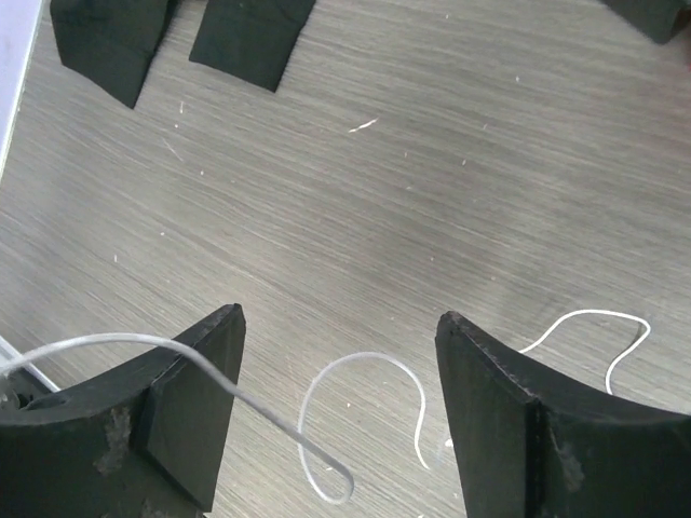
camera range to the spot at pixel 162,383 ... 0.09 m
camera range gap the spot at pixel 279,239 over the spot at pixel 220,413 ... 0.27 m
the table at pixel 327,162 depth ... 0.37 m
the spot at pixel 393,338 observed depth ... 0.35 m
